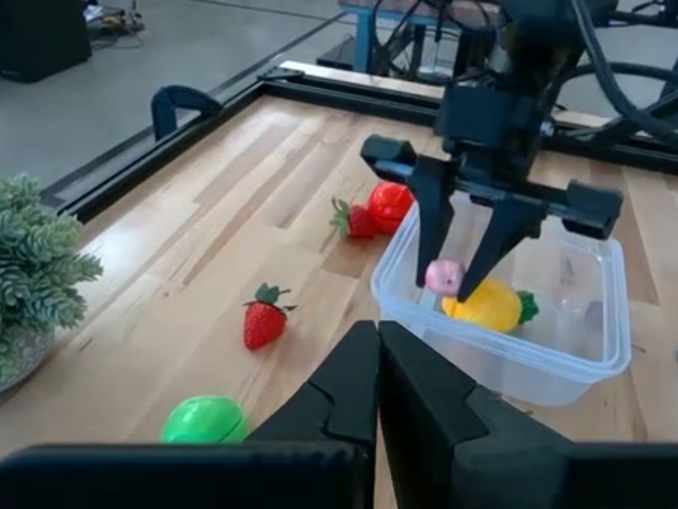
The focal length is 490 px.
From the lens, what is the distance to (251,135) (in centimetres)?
66.9

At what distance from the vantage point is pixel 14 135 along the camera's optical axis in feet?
8.266

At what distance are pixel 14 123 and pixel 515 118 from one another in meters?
3.044

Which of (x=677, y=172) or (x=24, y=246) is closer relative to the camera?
(x=24, y=246)

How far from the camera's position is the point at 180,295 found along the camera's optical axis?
409 mm

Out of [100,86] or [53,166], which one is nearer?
[53,166]

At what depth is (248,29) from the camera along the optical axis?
4355 millimetres

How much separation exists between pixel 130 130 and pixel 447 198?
104.07 inches

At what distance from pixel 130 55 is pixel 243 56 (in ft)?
2.725

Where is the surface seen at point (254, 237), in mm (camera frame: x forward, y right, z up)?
(481, -83, 16)

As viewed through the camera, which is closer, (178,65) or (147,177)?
(147,177)

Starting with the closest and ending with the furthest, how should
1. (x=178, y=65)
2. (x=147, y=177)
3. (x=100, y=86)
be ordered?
(x=147, y=177)
(x=100, y=86)
(x=178, y=65)

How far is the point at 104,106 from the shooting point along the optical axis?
2.863 meters

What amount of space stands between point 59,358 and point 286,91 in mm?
560

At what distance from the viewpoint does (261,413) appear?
1.069 ft

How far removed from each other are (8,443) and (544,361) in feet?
1.098

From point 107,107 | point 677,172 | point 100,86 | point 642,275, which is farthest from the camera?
point 100,86

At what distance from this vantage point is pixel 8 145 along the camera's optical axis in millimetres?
2426

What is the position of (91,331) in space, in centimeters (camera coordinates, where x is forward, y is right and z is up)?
(37.0, -18.9, -5.9)

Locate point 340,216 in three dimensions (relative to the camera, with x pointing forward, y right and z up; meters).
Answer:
(0.512, 0.002, 0.039)

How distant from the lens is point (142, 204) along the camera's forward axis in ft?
1.682

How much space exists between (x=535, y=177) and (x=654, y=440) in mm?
376

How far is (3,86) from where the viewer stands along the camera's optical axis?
3021mm
